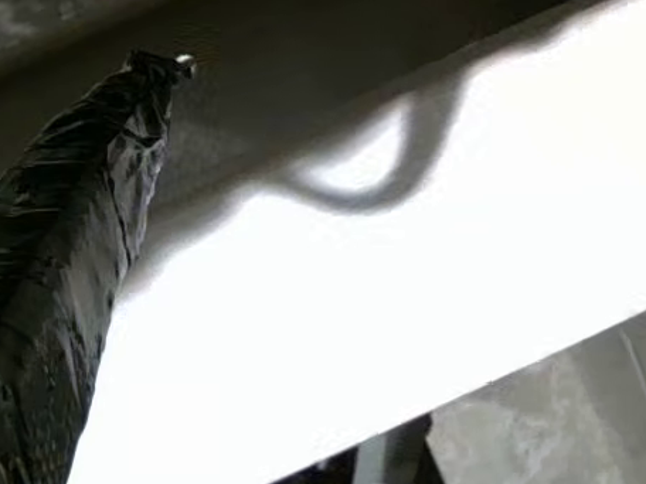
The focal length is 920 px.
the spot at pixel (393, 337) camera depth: 0.285 m
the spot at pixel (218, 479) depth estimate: 0.303 m
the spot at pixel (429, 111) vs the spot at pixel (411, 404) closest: the spot at pixel (429, 111)
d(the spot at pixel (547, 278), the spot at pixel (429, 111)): 0.072 m
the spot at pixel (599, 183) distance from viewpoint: 0.275 m
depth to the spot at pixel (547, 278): 0.288 m
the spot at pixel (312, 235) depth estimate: 0.264 m
